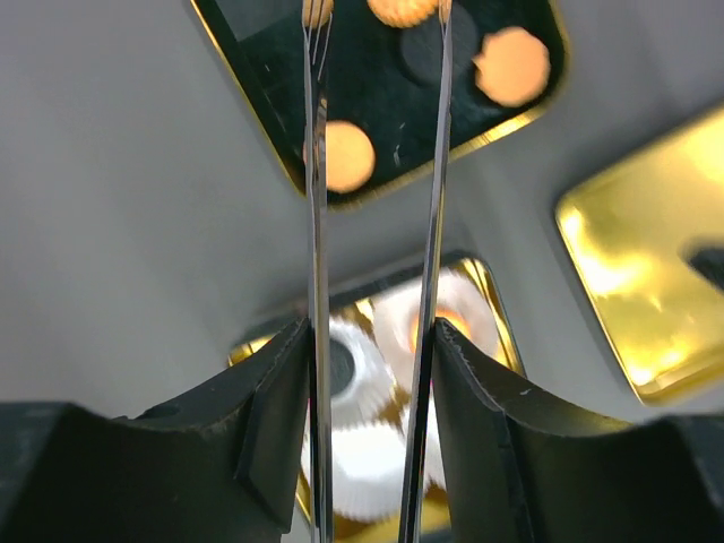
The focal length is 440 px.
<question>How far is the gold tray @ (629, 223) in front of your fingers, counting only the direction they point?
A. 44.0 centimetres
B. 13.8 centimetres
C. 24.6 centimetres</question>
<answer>B. 13.8 centimetres</answer>
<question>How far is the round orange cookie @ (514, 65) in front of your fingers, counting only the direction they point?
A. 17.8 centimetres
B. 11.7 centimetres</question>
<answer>A. 17.8 centimetres</answer>
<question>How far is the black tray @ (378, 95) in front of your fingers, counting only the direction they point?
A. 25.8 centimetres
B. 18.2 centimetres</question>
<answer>B. 18.2 centimetres</answer>
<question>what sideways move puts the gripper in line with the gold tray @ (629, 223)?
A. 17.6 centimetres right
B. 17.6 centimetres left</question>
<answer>A. 17.6 centimetres right</answer>
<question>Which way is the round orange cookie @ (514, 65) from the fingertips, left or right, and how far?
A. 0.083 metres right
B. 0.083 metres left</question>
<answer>A. 0.083 metres right</answer>
